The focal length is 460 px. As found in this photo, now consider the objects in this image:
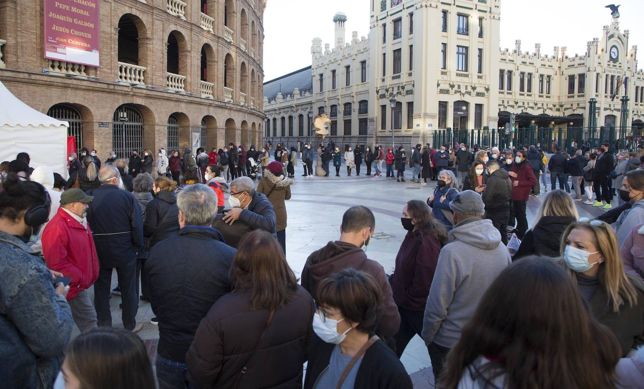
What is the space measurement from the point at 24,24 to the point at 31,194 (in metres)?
17.0

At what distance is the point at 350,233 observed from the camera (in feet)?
11.1

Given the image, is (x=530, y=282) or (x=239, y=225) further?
(x=239, y=225)

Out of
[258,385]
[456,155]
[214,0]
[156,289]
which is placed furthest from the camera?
[214,0]

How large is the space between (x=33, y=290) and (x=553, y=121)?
53.5 meters

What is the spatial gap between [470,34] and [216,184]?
37.3 m

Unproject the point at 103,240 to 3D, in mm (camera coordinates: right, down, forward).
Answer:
(-2421, 510, 5094)

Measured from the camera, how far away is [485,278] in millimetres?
3367

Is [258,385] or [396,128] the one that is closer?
[258,385]

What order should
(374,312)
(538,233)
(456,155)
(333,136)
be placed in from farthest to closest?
(333,136), (456,155), (538,233), (374,312)

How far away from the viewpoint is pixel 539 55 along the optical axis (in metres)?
47.2

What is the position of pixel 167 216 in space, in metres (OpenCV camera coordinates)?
(-1.87, 0.27, 5.53)

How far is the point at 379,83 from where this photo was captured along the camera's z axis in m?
42.4

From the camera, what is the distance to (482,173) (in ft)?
30.8

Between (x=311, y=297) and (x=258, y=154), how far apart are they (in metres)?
21.0

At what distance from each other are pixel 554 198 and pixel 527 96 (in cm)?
4752

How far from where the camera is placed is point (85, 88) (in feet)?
59.9

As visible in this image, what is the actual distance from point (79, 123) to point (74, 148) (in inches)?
82.9

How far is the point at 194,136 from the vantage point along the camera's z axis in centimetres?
2448

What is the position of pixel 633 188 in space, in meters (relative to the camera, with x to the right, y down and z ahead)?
(3.36, -0.06, 4.95)

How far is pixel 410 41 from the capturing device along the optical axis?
38.3 meters

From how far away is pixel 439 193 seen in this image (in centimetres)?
722

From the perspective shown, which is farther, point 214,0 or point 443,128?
point 443,128
